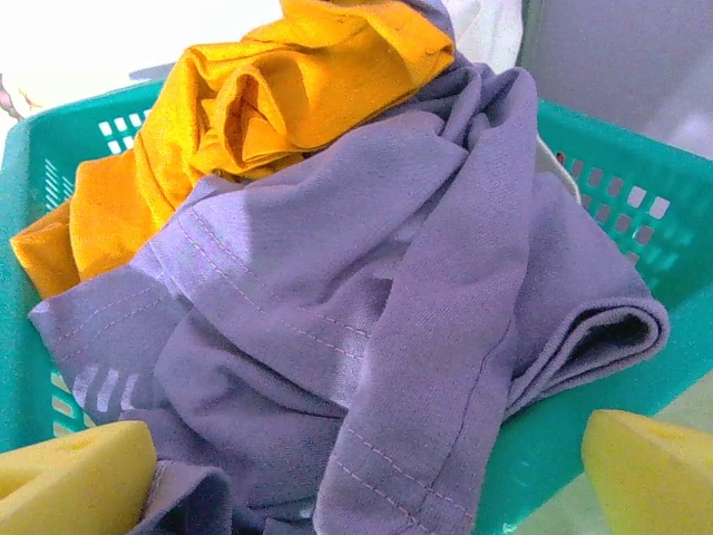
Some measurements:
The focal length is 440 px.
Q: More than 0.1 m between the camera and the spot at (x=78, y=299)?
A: Yes.
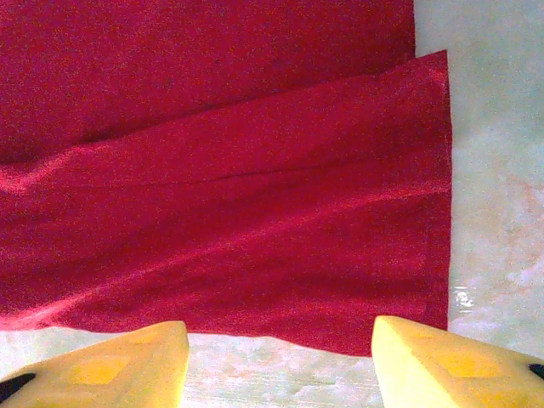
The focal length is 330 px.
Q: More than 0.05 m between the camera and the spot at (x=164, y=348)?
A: Yes.
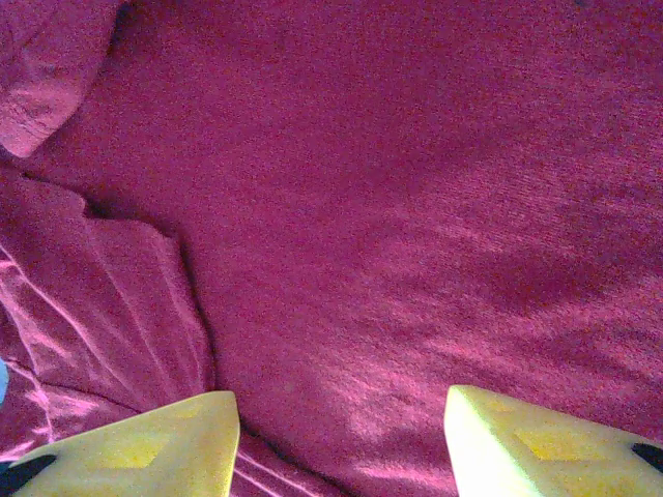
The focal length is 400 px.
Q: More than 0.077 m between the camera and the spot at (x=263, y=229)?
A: Yes.
